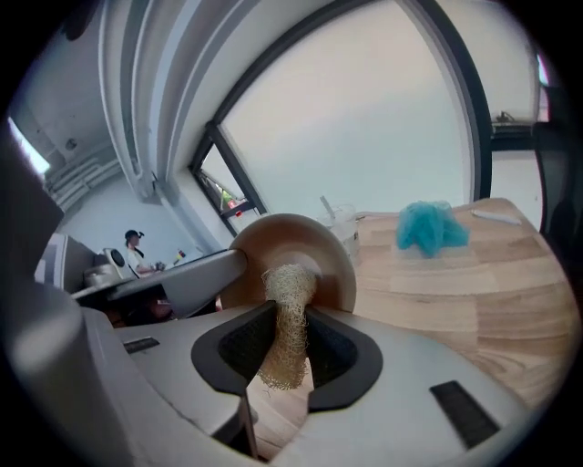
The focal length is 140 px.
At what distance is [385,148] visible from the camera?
0.57 meters

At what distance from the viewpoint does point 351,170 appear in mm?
738

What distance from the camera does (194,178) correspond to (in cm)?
159.7

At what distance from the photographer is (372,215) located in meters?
0.49

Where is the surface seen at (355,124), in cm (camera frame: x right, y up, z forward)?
(33.6, 56.0, 57.2)

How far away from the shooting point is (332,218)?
0.995 feet

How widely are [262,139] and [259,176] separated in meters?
0.32

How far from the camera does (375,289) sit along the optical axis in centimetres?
26.2

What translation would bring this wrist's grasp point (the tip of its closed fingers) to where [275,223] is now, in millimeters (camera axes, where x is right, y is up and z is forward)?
(-7, 60, 10)

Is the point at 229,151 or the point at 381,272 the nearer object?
the point at 381,272

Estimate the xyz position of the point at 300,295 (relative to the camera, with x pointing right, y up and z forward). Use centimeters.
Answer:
(0.7, -5.0, 10.1)

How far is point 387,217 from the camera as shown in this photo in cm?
43.5

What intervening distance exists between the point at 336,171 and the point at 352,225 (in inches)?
25.07

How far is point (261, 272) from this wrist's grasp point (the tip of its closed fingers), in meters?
0.03

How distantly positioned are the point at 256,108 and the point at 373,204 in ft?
3.36

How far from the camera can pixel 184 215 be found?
6.603ft

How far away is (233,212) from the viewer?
5.321 ft

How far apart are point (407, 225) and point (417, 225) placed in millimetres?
26

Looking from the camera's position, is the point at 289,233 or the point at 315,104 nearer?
the point at 289,233

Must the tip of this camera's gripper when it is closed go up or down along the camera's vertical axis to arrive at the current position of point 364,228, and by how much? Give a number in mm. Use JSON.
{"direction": "up", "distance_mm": 64}

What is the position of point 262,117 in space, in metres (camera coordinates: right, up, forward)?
(-0.196, 0.783, 0.771)

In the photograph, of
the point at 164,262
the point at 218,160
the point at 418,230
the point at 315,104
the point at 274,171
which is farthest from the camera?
the point at 164,262

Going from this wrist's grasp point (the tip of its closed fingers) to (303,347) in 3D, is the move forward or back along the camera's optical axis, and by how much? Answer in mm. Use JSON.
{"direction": "back", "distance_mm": 18}

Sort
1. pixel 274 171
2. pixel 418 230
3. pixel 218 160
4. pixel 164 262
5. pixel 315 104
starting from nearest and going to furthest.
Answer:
pixel 418 230 → pixel 315 104 → pixel 274 171 → pixel 218 160 → pixel 164 262

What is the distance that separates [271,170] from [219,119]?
0.65 m

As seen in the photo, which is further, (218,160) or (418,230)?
(218,160)

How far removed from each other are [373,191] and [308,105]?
62.9cm
